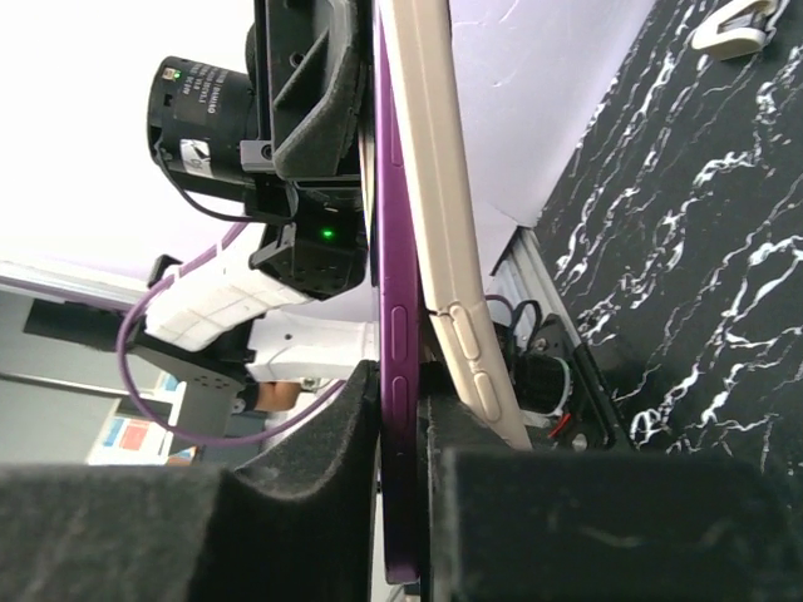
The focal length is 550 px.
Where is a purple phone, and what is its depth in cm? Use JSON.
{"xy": [398, 264], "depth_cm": 11.0}
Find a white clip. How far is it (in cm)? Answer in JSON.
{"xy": [734, 31], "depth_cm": 44.1}
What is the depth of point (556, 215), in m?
0.71
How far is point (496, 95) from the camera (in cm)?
67.8
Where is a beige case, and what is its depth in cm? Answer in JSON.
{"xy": [420, 44], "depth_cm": 9.2}
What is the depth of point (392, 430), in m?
0.11
